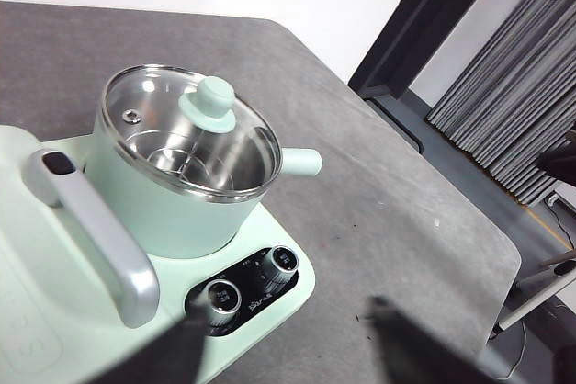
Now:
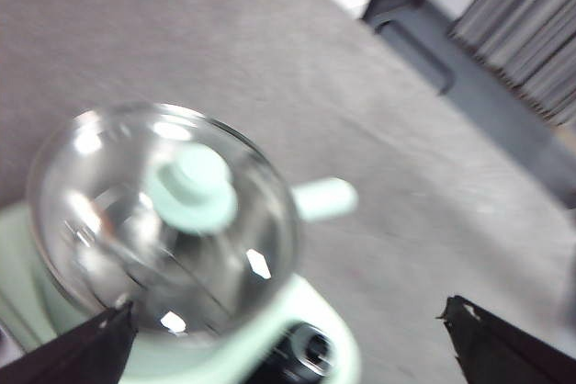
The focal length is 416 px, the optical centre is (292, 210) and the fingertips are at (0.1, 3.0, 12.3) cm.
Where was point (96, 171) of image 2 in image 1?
[143, 102]
